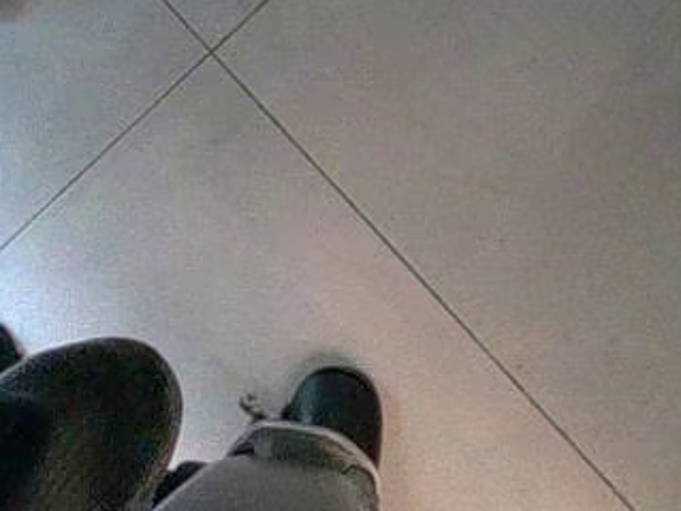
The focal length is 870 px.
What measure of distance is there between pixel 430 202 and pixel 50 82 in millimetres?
303

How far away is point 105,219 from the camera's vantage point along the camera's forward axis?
2.158 ft

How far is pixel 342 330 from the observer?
0.639m

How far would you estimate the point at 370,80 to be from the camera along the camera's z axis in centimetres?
65.0

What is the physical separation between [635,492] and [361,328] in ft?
0.766

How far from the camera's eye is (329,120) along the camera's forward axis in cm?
65.0

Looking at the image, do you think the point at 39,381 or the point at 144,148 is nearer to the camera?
the point at 39,381

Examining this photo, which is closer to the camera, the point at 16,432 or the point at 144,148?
the point at 16,432

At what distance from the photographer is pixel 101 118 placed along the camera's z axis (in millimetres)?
663

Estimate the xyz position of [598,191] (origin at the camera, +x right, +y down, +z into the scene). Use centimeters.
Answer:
(19.1, -4.7, 63.3)

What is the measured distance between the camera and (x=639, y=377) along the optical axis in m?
0.623

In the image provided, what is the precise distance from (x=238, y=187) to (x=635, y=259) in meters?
0.299

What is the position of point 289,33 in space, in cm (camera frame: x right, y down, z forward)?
(-3.8, -16.7, 65.7)

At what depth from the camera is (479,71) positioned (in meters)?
0.645

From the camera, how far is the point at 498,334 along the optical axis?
2.070ft

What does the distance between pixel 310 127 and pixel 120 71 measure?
0.496 feet

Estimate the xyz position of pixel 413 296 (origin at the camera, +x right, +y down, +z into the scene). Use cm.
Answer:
(5.4, 3.0, 63.7)

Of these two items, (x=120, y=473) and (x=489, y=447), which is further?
(x=489, y=447)

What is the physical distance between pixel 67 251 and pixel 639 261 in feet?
1.400

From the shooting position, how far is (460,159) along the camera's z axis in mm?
641

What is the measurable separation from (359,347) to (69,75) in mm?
301
